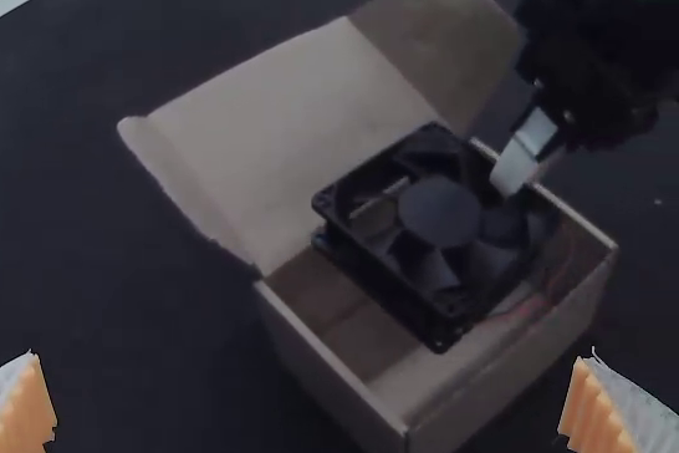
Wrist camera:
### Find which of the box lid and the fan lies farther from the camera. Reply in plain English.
The box lid is deeper.

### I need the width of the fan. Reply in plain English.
Around 10.4 cm across.

